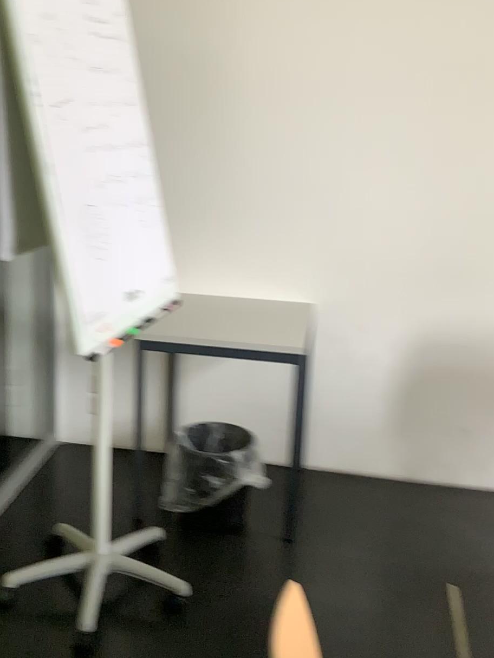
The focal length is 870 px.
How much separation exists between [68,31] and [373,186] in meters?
1.50

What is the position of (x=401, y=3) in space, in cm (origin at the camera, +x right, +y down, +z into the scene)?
(57, -120, 317)

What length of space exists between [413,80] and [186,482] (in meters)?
1.72

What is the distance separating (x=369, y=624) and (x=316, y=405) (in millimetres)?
1092

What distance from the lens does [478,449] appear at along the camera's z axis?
11.9ft

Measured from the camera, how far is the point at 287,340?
305cm

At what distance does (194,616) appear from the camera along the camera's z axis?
269cm

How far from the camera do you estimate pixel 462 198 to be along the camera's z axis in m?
3.34

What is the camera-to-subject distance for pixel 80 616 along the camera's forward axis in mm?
2592

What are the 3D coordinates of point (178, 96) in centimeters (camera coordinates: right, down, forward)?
(-27, -92, 338)

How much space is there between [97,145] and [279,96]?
1145 mm

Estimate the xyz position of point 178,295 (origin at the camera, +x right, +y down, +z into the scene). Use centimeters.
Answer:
(-26, -13, 324)

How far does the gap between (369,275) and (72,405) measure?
144 cm

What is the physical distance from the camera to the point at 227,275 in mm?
3545

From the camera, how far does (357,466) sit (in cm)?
371

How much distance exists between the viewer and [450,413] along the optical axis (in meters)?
3.59

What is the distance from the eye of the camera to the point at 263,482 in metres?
3.60
